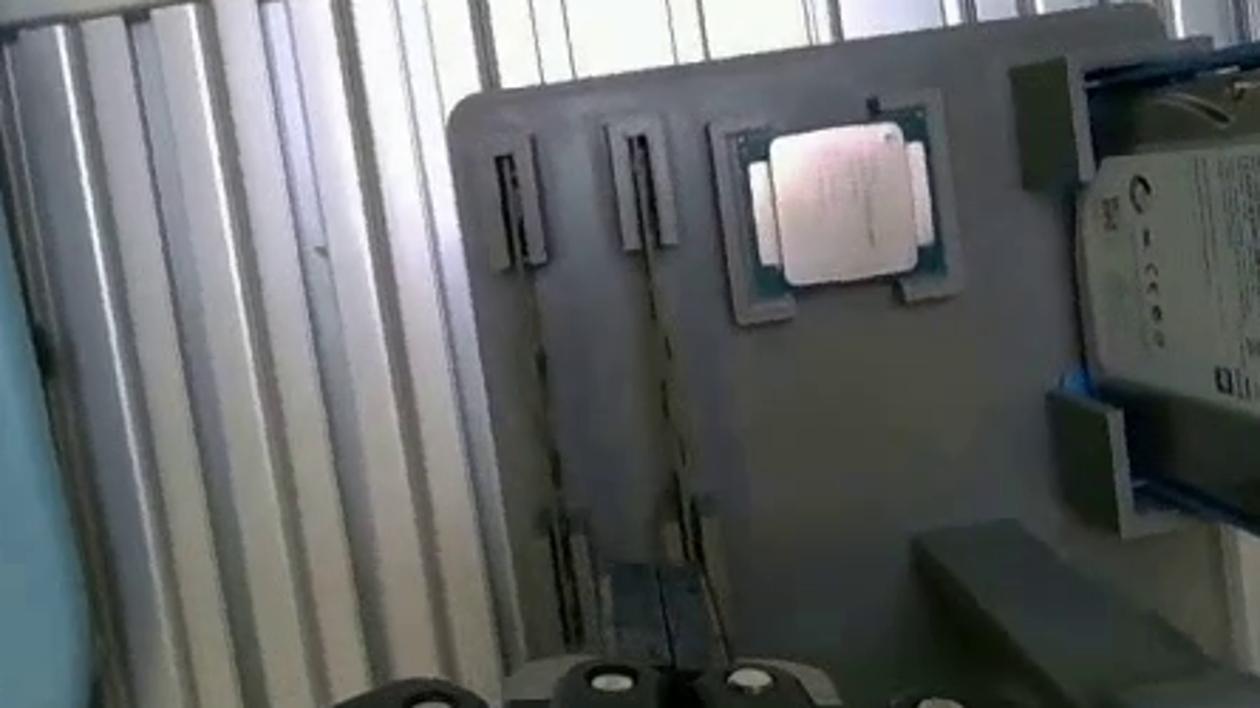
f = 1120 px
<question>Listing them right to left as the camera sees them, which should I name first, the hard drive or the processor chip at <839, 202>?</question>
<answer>the hard drive</answer>
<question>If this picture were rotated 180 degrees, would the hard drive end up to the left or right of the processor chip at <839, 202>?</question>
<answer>left</answer>
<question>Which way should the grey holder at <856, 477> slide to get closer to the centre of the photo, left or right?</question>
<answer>left</answer>
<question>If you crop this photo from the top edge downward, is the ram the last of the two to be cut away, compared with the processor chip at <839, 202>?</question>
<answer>yes</answer>
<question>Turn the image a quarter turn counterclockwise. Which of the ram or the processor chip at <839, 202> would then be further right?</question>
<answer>the ram</answer>
